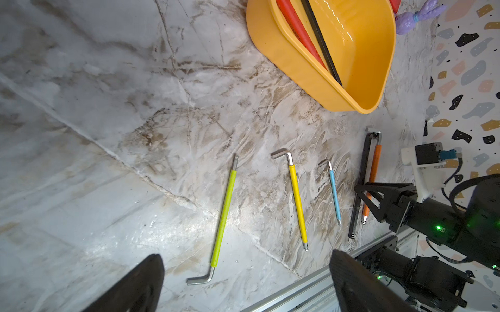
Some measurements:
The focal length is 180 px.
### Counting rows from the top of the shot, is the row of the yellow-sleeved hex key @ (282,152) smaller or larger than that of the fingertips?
smaller

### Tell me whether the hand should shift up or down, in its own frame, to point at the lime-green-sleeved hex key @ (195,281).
down

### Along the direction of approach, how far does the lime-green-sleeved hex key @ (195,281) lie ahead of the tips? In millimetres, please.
73

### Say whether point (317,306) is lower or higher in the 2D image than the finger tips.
lower

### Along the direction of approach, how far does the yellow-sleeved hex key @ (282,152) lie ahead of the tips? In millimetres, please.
184

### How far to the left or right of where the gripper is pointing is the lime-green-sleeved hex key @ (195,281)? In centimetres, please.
left by 6.6

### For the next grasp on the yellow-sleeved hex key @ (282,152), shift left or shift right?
right

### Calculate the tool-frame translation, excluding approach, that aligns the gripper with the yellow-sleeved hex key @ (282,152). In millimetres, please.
right by 53 / down by 20

